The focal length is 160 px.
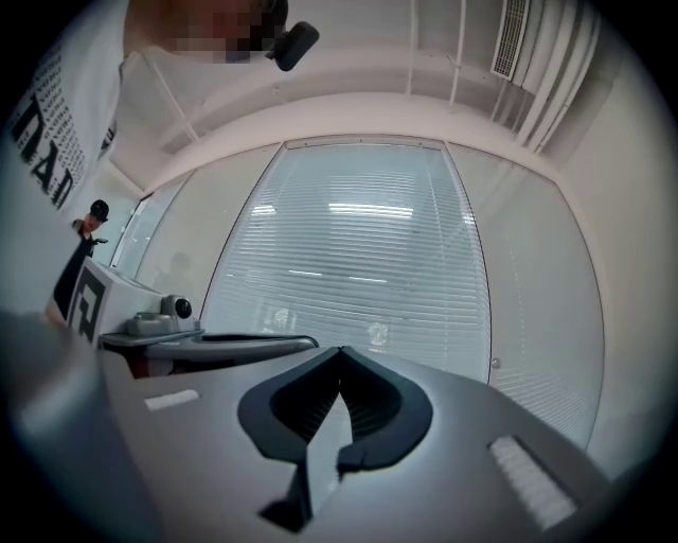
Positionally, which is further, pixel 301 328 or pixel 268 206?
pixel 268 206

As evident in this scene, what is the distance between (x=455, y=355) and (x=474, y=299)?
187 millimetres

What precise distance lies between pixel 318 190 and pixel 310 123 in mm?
547

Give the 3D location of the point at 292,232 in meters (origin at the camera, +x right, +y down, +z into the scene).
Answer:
(-0.176, -0.134, 0.575)

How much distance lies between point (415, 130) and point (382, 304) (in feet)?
3.225

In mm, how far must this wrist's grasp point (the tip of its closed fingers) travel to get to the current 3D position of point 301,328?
389

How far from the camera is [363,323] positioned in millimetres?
444

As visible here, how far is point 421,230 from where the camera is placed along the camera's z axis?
520 millimetres

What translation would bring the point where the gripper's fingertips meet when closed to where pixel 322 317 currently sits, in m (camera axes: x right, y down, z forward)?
(-0.045, 0.093, 0.356)

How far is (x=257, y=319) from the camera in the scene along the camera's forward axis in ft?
1.576

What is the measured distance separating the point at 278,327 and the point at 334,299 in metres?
0.199

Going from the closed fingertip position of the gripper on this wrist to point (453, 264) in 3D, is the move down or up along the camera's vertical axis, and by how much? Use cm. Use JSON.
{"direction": "up", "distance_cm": 6.6}

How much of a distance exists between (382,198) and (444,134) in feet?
2.266

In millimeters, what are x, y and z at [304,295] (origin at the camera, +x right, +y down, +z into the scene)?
(-112, 84, 491)

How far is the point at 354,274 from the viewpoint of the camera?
49.6 cm

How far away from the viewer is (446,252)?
0.482 m

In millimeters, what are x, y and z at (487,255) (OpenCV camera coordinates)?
(526, -48, 446)

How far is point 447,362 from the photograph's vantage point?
0.376 m

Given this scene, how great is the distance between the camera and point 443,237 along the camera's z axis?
0.501 meters

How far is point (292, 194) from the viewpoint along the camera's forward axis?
2.115 ft

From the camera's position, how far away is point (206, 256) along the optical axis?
0.606 m

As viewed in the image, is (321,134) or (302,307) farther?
(321,134)

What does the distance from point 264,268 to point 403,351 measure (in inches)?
20.66

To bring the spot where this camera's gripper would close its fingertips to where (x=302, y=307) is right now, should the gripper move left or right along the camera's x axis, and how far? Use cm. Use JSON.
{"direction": "left", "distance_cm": 10.9}
